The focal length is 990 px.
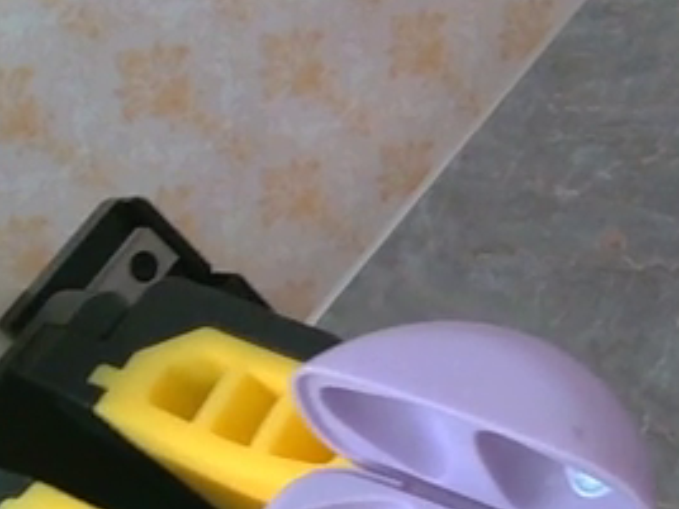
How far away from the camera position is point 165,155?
2.326ft

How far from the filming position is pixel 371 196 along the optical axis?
780mm

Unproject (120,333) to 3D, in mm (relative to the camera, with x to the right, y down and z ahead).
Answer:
(-34, 13, 165)

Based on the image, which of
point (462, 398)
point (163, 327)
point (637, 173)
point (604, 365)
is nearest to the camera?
point (462, 398)

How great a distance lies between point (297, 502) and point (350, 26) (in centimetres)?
63.1

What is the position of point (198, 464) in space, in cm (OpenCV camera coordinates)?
(-2.0, 3.1, 14.7)

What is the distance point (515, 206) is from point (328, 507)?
519 millimetres

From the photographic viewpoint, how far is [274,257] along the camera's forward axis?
0.768 m

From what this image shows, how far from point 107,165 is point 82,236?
0.512m

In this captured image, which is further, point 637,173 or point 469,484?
point 637,173

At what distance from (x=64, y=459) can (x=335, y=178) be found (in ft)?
1.957

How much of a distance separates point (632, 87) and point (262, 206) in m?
0.283

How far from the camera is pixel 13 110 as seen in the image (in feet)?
2.175

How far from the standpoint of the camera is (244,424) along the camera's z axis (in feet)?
0.488

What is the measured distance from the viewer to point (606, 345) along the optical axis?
19.97 inches

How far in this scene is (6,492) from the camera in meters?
0.151

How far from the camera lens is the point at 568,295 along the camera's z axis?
54.7 centimetres

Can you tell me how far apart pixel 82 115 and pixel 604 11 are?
0.346 m

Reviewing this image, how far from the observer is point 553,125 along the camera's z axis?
64.1 centimetres

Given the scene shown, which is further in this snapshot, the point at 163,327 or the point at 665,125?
the point at 665,125

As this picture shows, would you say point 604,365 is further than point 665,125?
No

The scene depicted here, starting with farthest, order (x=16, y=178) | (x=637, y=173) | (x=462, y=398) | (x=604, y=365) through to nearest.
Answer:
(x=16, y=178) > (x=637, y=173) > (x=604, y=365) > (x=462, y=398)

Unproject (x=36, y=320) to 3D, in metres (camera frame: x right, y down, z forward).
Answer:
(-0.049, 0.012, 0.176)
